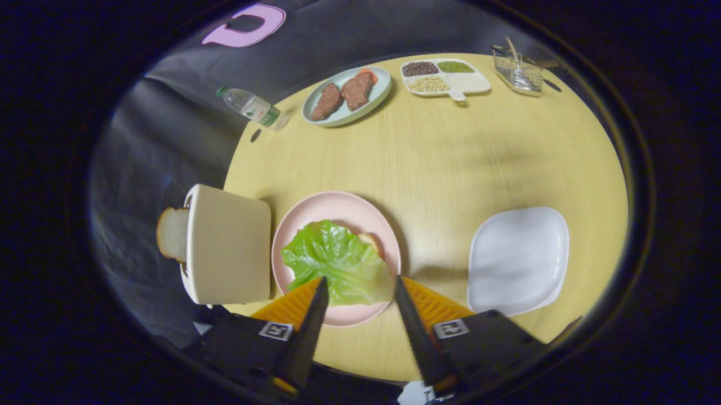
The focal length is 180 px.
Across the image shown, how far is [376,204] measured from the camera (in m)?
0.254

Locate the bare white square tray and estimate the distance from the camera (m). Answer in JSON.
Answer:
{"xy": [519, 259], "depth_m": 0.152}

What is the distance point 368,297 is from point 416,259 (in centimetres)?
7.8

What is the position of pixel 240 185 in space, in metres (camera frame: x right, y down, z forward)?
(-0.362, -0.082, 0.446)

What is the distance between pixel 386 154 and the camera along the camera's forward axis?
26.6 cm

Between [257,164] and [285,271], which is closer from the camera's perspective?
[285,271]

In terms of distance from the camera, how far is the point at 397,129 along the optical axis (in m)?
0.269

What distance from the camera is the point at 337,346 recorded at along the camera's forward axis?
8.73 inches

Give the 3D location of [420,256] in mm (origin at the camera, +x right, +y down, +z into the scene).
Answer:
(67, 66, 213)

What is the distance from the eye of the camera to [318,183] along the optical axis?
0.308 meters

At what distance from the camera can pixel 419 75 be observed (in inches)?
10.25

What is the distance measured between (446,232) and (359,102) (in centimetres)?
30.0

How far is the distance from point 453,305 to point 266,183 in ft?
1.407

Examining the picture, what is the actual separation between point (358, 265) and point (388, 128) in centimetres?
24.3

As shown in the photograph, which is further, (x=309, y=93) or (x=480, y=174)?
(x=309, y=93)

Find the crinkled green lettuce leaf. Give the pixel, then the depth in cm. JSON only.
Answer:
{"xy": [338, 260], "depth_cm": 21.1}

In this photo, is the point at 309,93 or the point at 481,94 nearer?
the point at 481,94

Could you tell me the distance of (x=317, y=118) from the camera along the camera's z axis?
1.109 ft

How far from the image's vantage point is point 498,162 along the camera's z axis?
19.3cm
